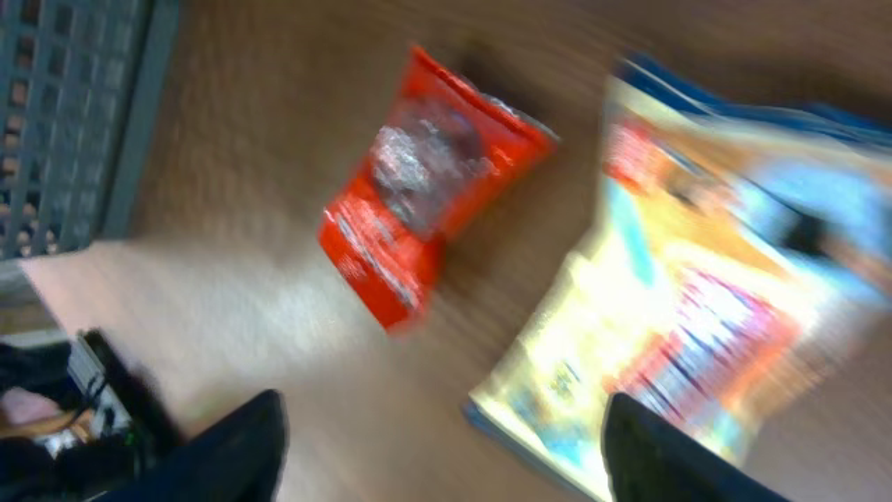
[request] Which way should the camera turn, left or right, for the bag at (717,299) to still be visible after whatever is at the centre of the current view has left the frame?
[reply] right
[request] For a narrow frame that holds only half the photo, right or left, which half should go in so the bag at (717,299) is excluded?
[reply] left
